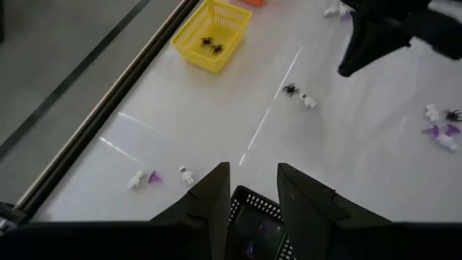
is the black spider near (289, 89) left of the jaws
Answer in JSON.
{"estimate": false}

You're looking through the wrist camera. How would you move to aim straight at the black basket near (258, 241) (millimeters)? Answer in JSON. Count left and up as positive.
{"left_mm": -29, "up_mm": -228}

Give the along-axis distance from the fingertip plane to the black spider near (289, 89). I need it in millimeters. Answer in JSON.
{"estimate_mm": 380}

